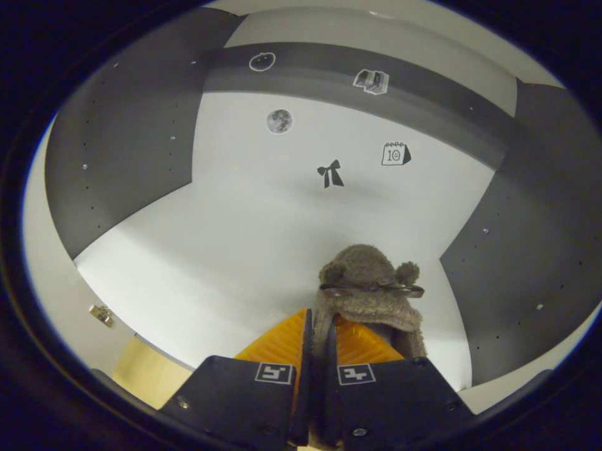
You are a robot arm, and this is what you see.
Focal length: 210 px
**Question:** The back panel at column 332, row 174 — depth? A rough figure will do.
**Answer:** roughly 269 mm

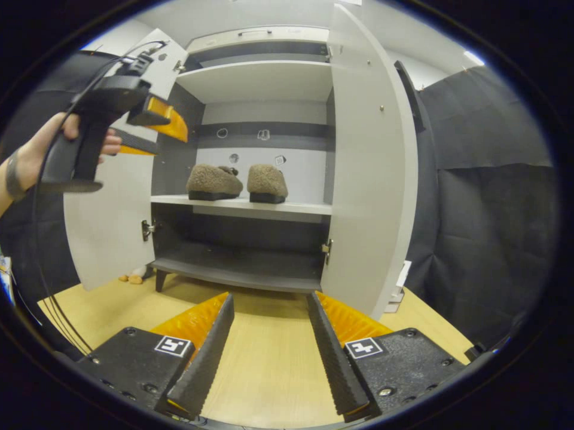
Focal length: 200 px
**Question:** The shoes at column 214, row 180 — depth? A rough figure will do.
**Answer:** roughly 368 mm

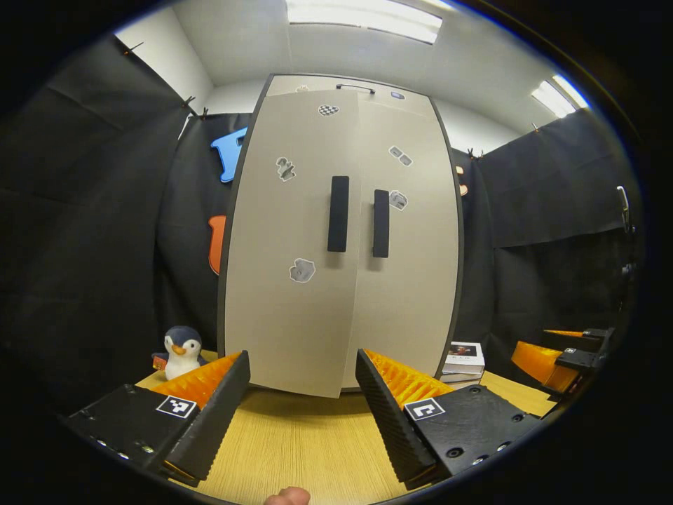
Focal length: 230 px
**Question:** The point at column 292, row 409 — depth? A rough figure will do.
**Answer:** roughly 468 mm

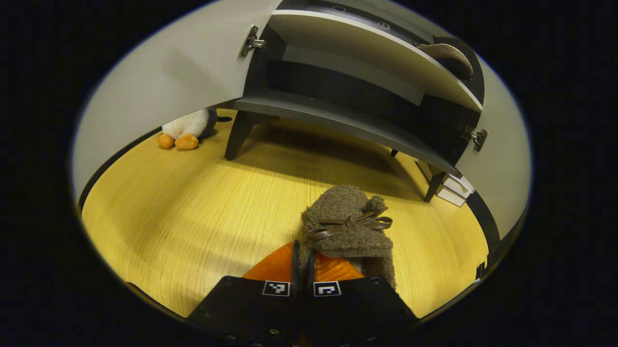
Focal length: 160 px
**Question:** The point at column 226, row 80 — depth? A rough figure will do.
**Answer:** roughly 146 mm

